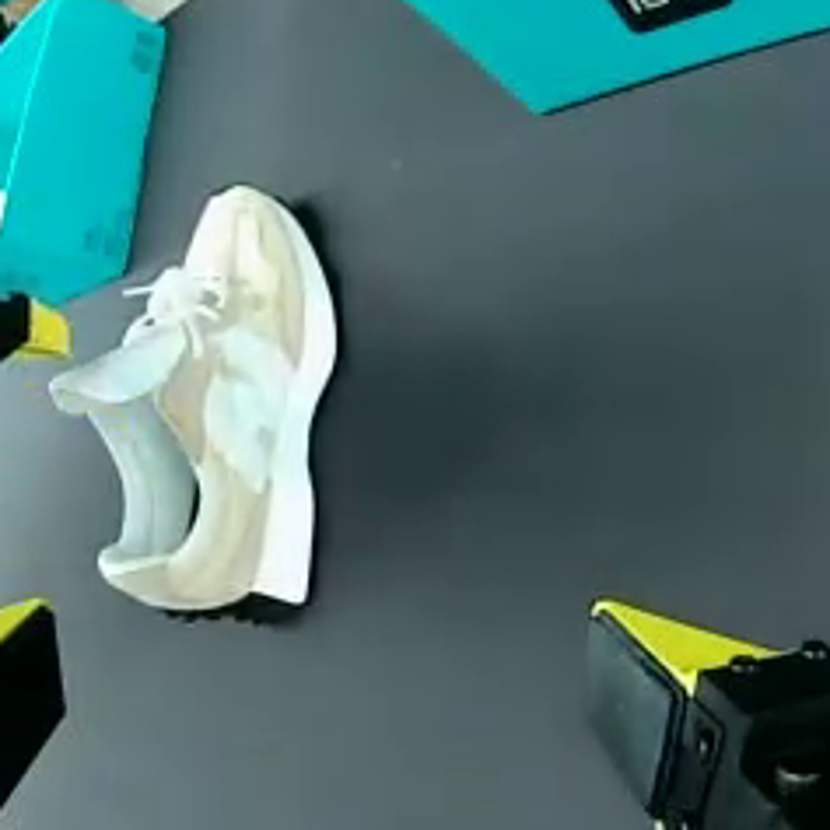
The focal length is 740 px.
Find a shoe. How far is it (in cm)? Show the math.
Pixel: (201, 404)
Edges: (54, 381), (312, 411)
Span in the image = sqrt((312 - 54)**2 + (411 - 381)**2) = 260 px
Real span ~ 15.7 cm
Depth = focal length * real span / span in the image = 740 * 15.7 / 260 = 44.7 cm
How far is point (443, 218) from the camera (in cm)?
43.4
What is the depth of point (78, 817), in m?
0.584
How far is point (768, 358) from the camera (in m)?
0.285
